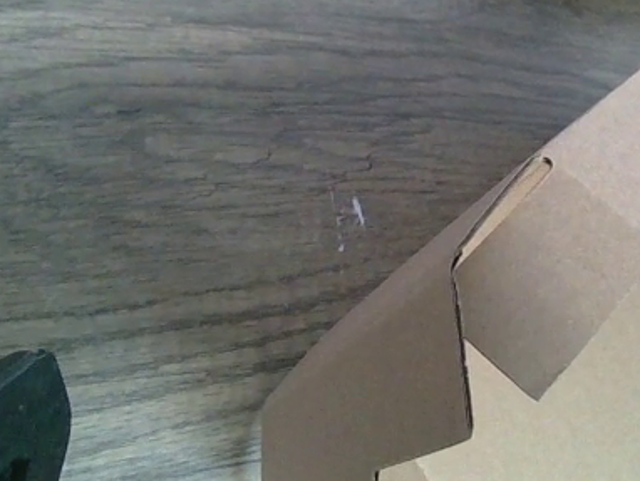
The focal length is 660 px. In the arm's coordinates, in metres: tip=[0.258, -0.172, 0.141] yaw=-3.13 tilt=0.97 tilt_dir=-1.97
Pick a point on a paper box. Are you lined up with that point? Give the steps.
Paper box: at (459, 389)
Going straight down, the gripper lands at: (148, 417)
Offset right in the image ≈ 0.024 m
Offset up in the image ≈ 0.001 m
Image right, in the arm's axes = (cos(yaw), sin(yaw)) = (cos(-3.13), sin(-3.13)) = (-1.000, -0.012)
Image up, in the arm's axes = (-sin(yaw), cos(yaw)) = (0.012, -1.000)
Move = offset right × image right + offset up × image up = 0.024 × (-1.000, -0.012) + 0.001 × (0.012, -1.000) = (-0.024, -0.001) m
Target = tip + move = (0.258, -0.172) + (-0.024, -0.001) = (0.234, -0.173) m
Length of the move = √((-0.024)² + (-0.001)²) = 0.024 m
Lined up (within 0.02 m)? 0.024 ≥ 0.02, so no
